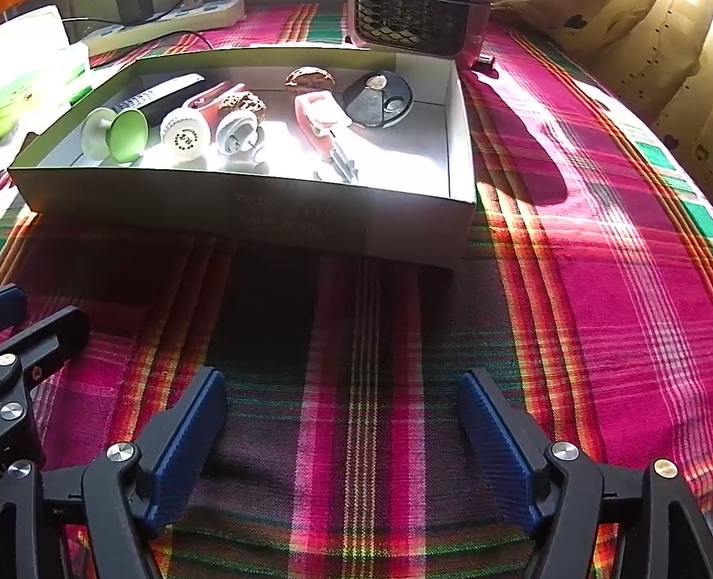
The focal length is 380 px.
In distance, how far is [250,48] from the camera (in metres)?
0.215

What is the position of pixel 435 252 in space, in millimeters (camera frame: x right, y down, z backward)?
(31, -14, -146)

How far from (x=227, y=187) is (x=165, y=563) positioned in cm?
13.2

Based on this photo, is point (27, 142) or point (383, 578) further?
point (27, 142)

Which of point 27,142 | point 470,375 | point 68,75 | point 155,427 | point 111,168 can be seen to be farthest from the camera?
point 68,75

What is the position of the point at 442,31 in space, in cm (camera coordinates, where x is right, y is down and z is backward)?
(6.8, -19.6, -24.0)

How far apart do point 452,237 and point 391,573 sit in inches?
4.54

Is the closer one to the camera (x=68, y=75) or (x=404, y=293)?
(x=404, y=293)

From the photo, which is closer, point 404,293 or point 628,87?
point 404,293

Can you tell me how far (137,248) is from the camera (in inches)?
6.08

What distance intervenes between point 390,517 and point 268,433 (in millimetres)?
46

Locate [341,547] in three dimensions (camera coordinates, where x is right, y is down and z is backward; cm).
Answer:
(-0.3, 7.4, -9.2)

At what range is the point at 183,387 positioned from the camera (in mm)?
119

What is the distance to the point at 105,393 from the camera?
11.4 centimetres

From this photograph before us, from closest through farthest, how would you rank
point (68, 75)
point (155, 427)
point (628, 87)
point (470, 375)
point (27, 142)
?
1. point (155, 427)
2. point (470, 375)
3. point (27, 142)
4. point (68, 75)
5. point (628, 87)

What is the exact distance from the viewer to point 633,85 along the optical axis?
0.467m

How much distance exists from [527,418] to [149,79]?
1.050 feet

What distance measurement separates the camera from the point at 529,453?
0.072 metres

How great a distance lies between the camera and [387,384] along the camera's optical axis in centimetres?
12.3

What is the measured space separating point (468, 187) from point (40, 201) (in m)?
0.218

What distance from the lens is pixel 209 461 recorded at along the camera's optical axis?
0.345ft

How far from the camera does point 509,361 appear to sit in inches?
5.08

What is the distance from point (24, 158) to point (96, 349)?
0.440 feet
